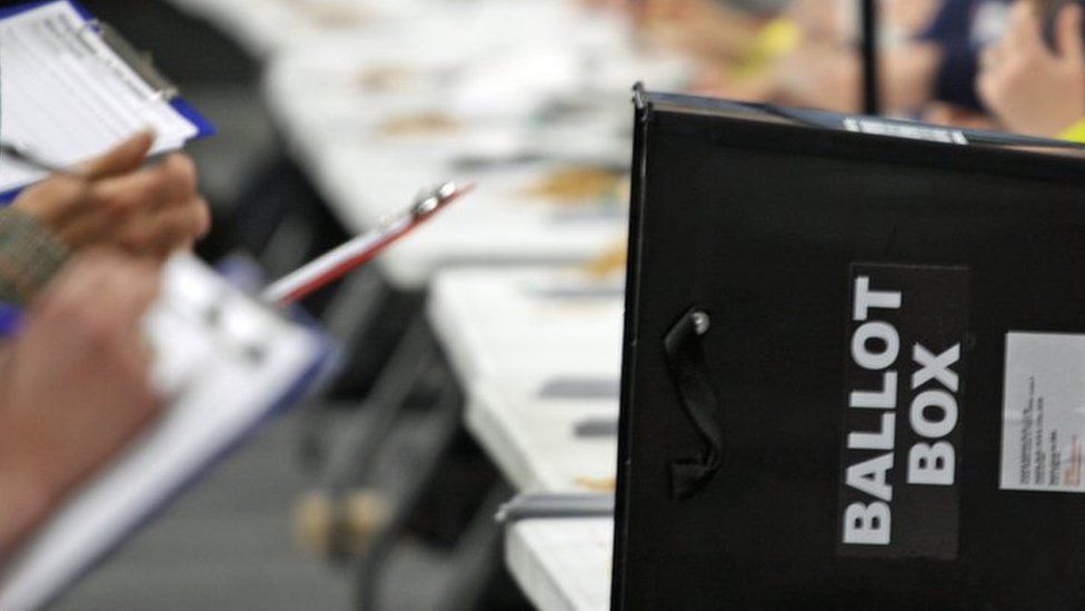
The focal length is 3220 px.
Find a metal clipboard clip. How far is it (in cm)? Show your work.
Position in the image: (130, 59)
Endpoints: (86, 21), (176, 97)
Apparent span = √((176 − 86)² + (97 − 21)²) = 118 px
Physical span ≈ 10.5 cm
Depth = focal length × physical span ÷ apparent span = 3220 × 10.5 ÷ 118 = 286.5 cm
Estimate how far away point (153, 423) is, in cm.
215.9
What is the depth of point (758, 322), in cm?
262.9
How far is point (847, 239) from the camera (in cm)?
262.9
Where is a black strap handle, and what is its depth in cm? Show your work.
Position in the image: (693, 404)
Endpoints: (690, 311), (697, 491)
Apparent span = √((697 − 690)² + (491 − 311)²) = 180 px
Physical span ≈ 14.6 cm
Depth = focal length × physical span ÷ apparent span = 3220 × 14.6 ÷ 180 = 261.2 cm
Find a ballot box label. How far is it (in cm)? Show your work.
Position in the image: (904, 411)
Endpoints: (895, 555), (911, 266)
Apparent span = √((911 − 895)² + (555 − 266)²) = 289 px
Physical span ≈ 23.9 cm
Depth = focal length × physical span ÷ apparent span = 3220 × 23.9 ÷ 289 = 266.3 cm
